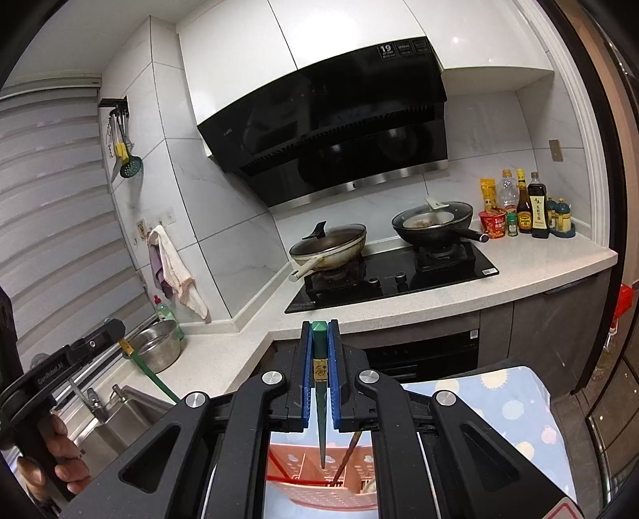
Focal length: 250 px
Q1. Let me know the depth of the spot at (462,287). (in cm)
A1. I'd say 66cm.

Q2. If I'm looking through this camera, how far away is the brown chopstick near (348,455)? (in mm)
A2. I'd estimate 247mm.

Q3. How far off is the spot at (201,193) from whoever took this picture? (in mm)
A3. Estimated at 805mm.

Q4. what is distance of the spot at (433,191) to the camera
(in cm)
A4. 103cm, roughly.

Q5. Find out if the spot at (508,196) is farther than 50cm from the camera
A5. yes

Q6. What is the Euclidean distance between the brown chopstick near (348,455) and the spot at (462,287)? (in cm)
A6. The distance is about 59cm.

